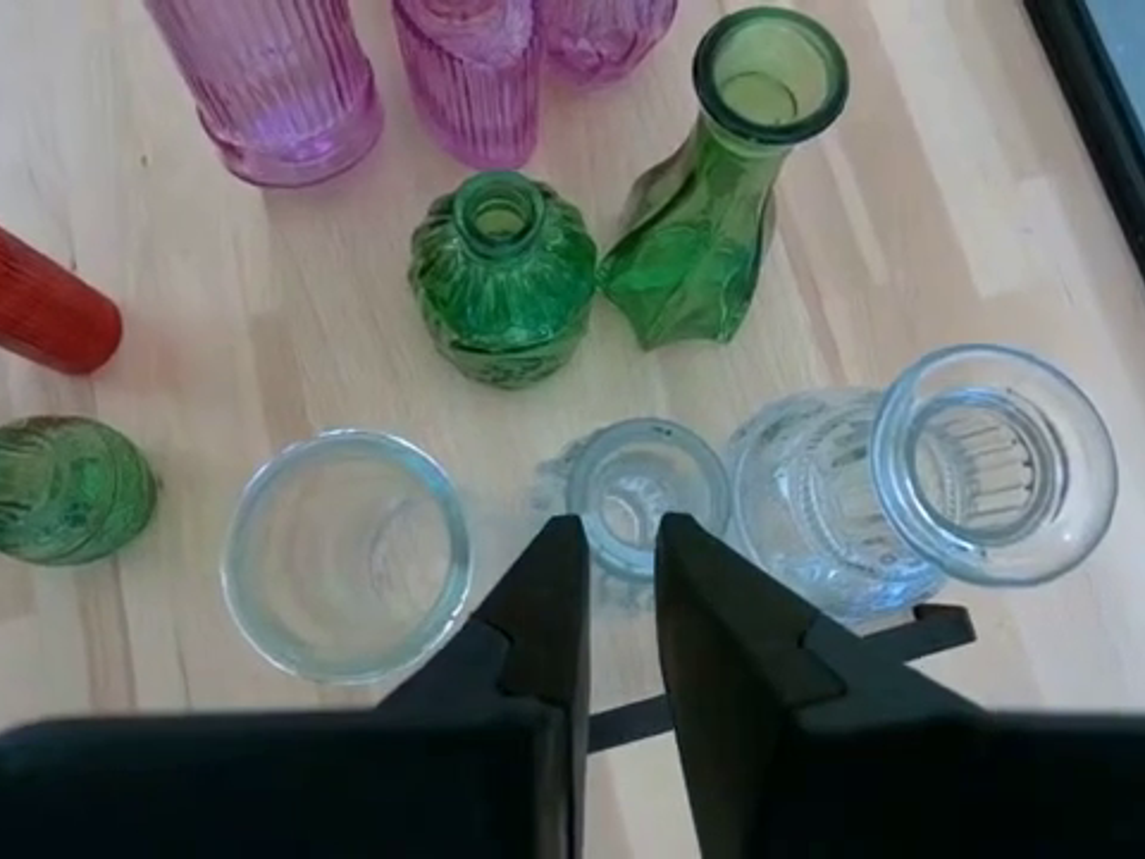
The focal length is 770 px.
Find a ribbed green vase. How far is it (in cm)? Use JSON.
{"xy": [48, 485], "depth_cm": 33.4}
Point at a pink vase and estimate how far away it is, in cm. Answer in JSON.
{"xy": [277, 72], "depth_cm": 26.0}
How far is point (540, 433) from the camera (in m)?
0.439
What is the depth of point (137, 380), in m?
0.443
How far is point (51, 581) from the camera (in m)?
0.422
